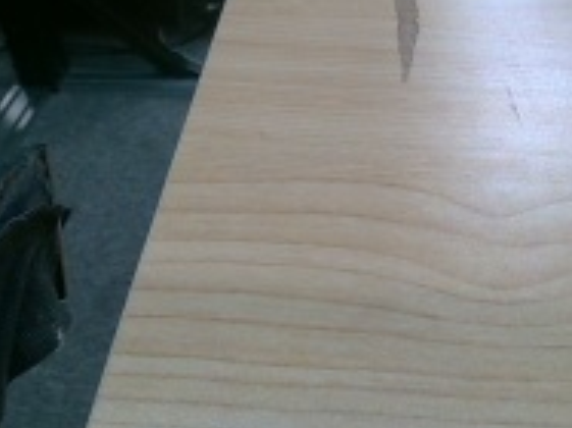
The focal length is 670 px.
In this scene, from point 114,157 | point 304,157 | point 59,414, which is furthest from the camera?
point 114,157

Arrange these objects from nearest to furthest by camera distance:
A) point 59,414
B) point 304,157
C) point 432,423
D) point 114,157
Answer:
point 432,423 < point 304,157 < point 59,414 < point 114,157

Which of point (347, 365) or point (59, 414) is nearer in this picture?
point (347, 365)

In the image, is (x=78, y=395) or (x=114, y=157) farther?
(x=114, y=157)

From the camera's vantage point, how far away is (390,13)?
10.47 inches

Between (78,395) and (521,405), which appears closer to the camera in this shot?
(521,405)

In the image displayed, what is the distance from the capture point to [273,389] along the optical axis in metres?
0.154

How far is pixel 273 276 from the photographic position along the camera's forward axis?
17.6 cm

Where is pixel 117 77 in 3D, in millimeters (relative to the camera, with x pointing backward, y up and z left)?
(-1203, 248, 303)

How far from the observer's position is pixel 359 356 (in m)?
0.159

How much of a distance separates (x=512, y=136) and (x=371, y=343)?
9.3 centimetres

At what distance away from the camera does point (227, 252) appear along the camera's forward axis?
18.2cm

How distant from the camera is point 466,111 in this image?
221 mm

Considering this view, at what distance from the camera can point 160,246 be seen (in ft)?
0.605

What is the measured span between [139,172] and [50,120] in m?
0.217

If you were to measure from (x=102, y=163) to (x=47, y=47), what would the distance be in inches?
10.58

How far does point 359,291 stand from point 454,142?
0.068m

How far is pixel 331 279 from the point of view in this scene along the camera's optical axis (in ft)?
0.573

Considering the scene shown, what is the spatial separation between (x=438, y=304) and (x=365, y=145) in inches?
2.50

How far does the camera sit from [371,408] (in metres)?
0.149

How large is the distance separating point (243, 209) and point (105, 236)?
76.7 cm

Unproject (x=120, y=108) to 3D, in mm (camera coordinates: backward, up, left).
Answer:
(-1138, 181, 280)

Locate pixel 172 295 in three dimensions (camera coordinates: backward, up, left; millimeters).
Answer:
(-173, -20, 29)
